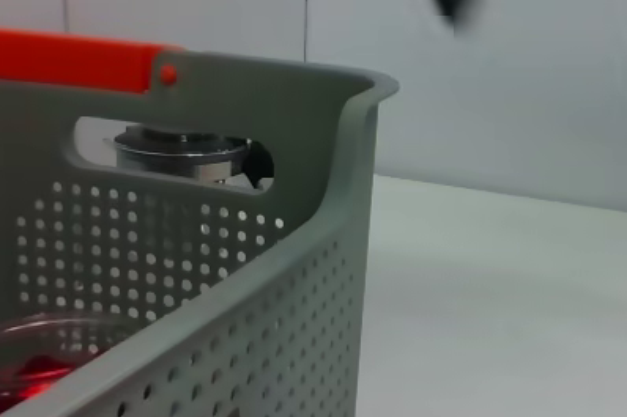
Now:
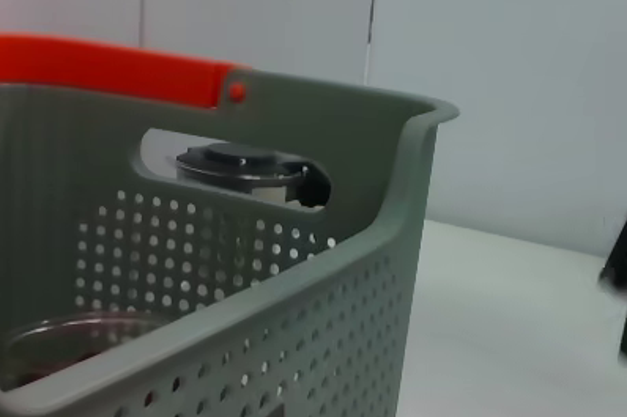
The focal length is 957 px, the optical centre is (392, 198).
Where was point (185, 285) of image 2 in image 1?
[132, 274]
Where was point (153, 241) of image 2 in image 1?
[95, 231]
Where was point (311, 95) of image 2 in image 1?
[246, 73]
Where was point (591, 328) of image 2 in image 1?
[547, 277]
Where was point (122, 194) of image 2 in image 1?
[58, 186]
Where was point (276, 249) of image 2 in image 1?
[223, 232]
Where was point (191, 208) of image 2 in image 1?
[132, 196]
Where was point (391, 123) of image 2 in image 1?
[330, 102]
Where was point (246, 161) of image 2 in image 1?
[187, 138]
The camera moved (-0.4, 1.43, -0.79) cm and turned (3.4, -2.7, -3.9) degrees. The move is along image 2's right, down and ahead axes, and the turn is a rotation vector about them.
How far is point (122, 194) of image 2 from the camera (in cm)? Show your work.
In image 1: (58, 186)
Lens distortion: small
With the camera's turn undone = (58, 186) rotated by (-3.4, 2.7, 3.9) degrees = (107, 222)
Parallax in y = 222 - 194 = 28 px
Pixels from centre = 222 - 198 = 24 px
Depth = (focal length * move down - pixels from centre * move ahead) / parallax = (957 * 1.43 - 24 * (-0.79)) / 28 = (1368.51 - (-18.96)) / 28 = 1387.47 / 28 = 49.6 cm
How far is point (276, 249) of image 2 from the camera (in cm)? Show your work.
In image 1: (223, 232)
Lens distortion: small
With the camera's turn undone = (223, 232) rotated by (-3.4, 2.7, 3.9) degrees = (265, 279)
Parallax in y = 279 - 249 = 30 px
Pixels from centre = 279 - 198 = 81 px
Depth = (focal length * move down - pixels from centre * move ahead) / parallax = (957 * 1.43 - 81 * (-0.79)) / 30 = (1368.51 - (-63.99)) / 30 = 1432.5 / 30 = 47.8 cm
